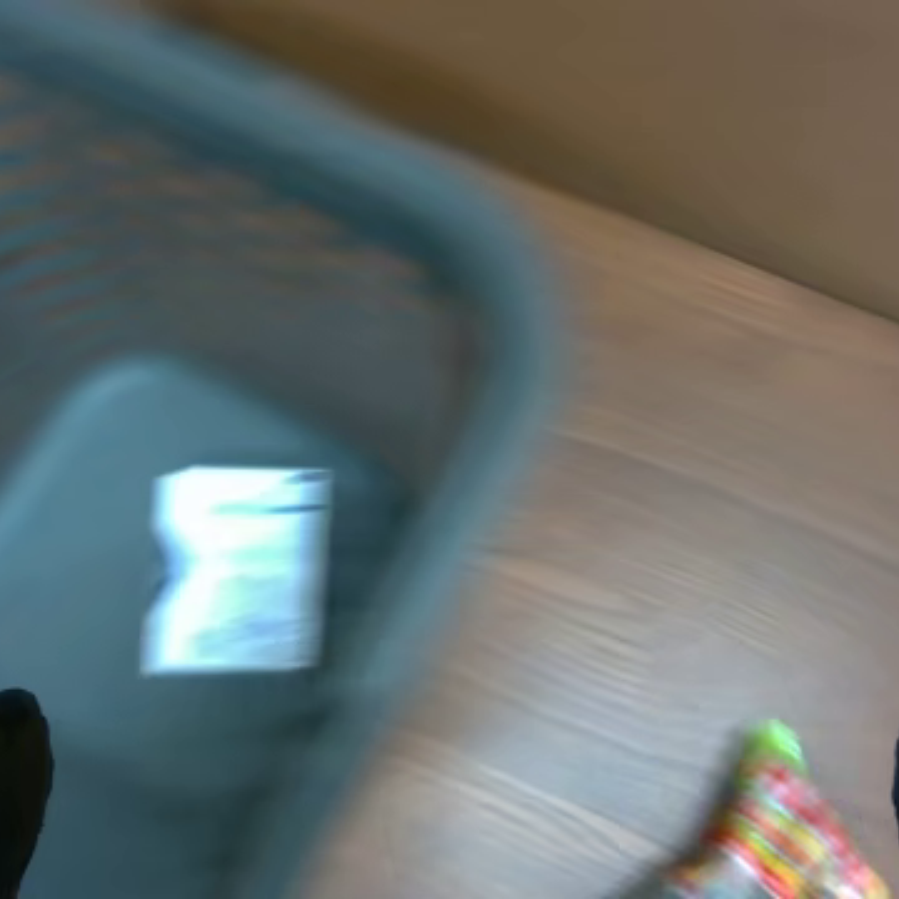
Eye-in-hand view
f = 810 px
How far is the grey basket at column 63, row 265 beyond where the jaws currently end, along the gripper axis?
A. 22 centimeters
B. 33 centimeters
B
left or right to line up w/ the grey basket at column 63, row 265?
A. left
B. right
A
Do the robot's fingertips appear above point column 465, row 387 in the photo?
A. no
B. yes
A
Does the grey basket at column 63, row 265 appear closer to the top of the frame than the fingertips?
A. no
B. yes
B
